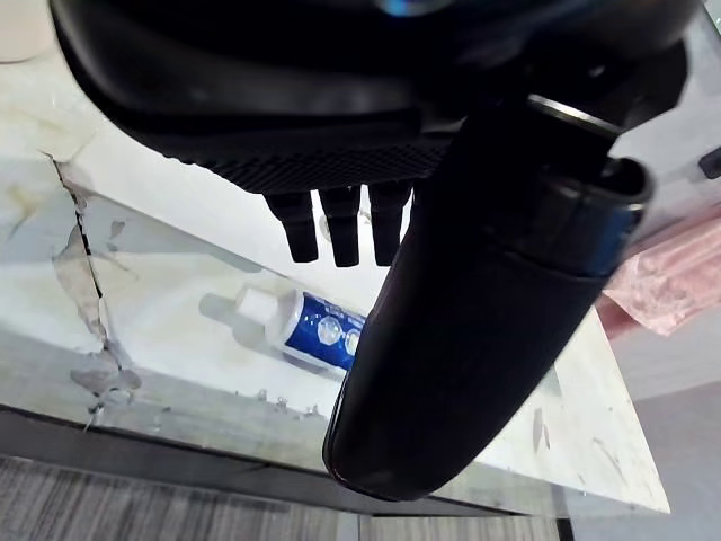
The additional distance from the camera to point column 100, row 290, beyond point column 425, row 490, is 9.3cm.
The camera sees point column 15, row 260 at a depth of 15.4cm.
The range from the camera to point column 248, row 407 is 20.3cm.
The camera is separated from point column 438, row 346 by 5.6cm.
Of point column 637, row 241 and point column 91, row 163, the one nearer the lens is point column 91, row 163.
